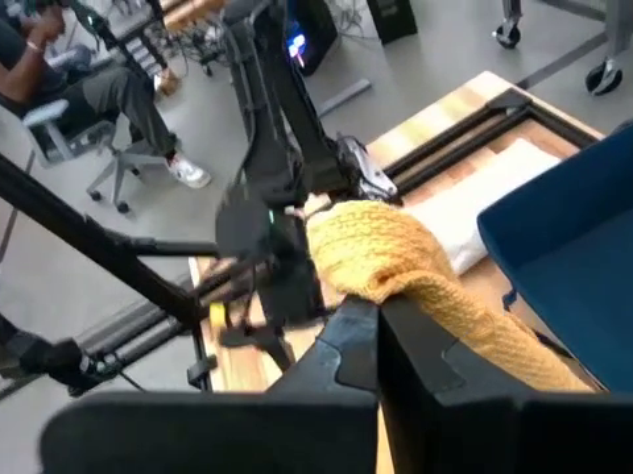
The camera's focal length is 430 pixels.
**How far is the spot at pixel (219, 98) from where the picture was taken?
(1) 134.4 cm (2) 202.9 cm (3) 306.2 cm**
3

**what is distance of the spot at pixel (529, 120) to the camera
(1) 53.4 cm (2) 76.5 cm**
2

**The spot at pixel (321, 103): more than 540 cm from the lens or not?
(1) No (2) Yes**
1

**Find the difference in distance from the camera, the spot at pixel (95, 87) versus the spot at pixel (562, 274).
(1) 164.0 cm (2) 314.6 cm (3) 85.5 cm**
1

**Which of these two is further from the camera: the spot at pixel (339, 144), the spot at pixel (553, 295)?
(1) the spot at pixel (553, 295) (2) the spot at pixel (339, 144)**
2

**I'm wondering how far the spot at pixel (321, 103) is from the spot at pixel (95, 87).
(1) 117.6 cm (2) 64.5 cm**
1

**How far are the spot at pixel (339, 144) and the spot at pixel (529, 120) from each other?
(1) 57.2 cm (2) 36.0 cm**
2

